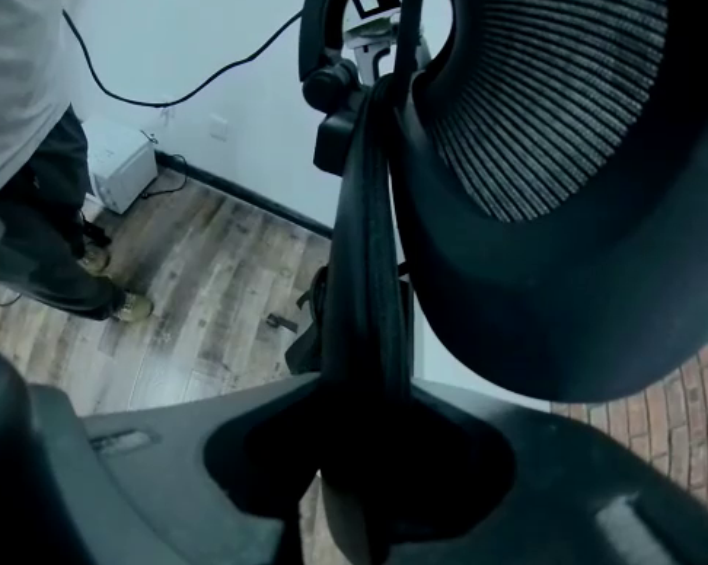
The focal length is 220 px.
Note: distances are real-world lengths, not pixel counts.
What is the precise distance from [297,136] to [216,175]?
54.9cm

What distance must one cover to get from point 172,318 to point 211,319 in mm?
173

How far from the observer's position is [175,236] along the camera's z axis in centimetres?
90.6

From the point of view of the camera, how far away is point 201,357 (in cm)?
81.4

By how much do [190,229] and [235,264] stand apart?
30.4 cm

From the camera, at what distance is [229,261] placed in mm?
1018

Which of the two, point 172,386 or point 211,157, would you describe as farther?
point 211,157

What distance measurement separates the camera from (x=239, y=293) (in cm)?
99.5

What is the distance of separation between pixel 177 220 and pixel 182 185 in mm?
232

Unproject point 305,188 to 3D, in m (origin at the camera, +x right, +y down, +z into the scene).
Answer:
(-0.257, -0.484, 1.065)

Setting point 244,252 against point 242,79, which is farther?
point 244,252

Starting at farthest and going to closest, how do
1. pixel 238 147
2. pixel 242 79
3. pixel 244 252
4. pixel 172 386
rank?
pixel 244 252, pixel 238 147, pixel 172 386, pixel 242 79

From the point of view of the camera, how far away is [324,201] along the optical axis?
1134 millimetres

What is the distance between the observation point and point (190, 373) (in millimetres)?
767

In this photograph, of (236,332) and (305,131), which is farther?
(236,332)

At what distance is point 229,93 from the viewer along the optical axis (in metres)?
0.64

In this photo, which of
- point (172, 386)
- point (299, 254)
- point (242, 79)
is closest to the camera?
point (242, 79)

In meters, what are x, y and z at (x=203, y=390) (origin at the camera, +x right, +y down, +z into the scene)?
(-0.615, 0.453, 0.769)

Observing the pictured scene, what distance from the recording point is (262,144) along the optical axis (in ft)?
2.81

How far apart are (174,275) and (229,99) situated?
805mm

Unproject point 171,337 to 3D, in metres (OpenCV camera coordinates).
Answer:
(-0.765, 0.242, 0.773)

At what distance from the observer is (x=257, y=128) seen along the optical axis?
78.7cm

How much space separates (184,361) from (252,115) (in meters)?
1.06
